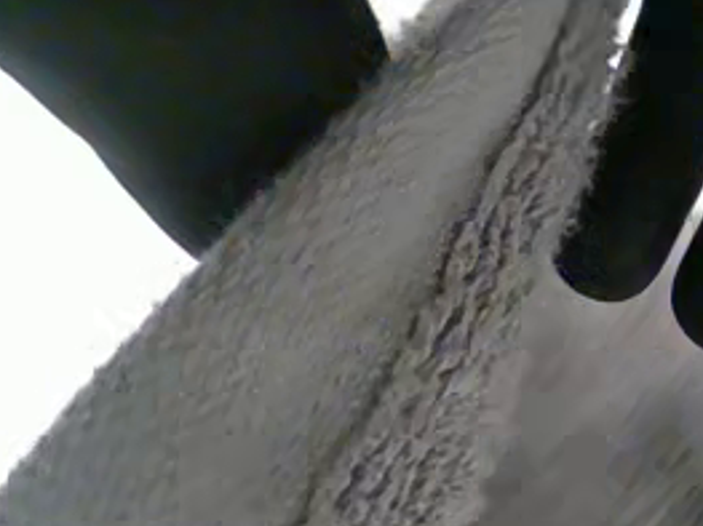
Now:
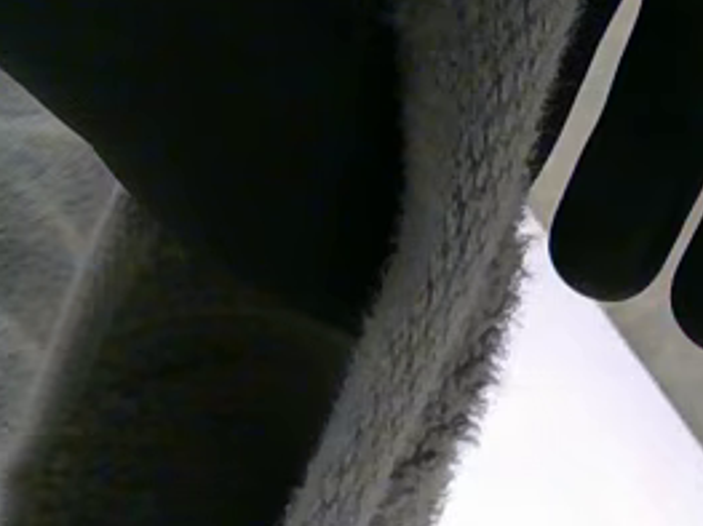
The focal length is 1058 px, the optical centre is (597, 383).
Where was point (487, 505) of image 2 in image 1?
out of view
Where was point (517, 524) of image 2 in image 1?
out of view
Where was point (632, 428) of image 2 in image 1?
out of view
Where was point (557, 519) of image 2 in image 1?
out of view
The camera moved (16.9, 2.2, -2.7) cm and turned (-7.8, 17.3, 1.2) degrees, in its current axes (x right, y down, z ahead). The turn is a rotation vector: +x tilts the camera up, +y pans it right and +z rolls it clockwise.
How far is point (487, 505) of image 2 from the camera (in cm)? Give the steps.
Same point in image 1: out of view, so can't triangulate
Estimated depth ≈ 48.0 cm
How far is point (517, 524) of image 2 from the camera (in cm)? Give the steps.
Same point in image 1: out of view, so can't triangulate
Estimated depth ≈ 48.8 cm
